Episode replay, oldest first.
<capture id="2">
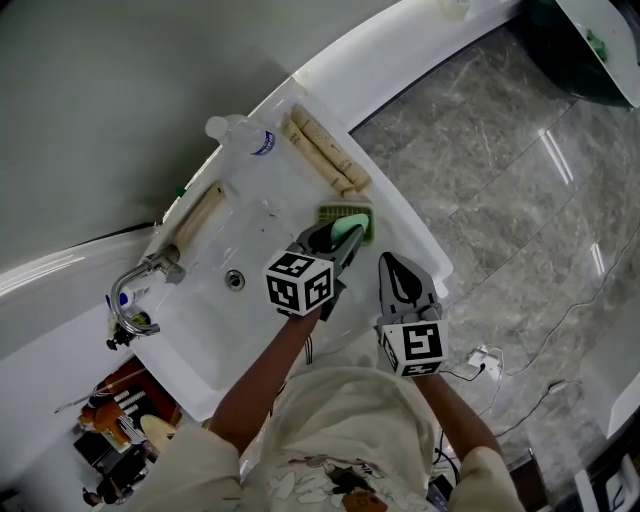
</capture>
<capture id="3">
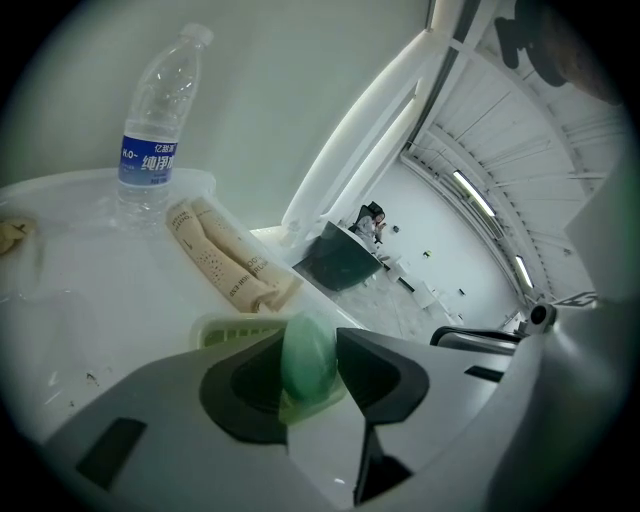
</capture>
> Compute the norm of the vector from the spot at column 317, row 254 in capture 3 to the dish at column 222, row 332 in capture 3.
147.6cm
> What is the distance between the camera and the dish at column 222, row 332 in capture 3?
9.5cm
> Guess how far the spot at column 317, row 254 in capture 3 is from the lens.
156.8cm
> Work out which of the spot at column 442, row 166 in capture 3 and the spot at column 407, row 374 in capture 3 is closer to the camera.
the spot at column 407, row 374 in capture 3
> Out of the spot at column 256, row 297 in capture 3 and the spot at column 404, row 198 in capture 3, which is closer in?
the spot at column 256, row 297 in capture 3
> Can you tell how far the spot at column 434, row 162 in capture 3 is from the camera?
250.6cm
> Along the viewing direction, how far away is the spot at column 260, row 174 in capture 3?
57.4cm
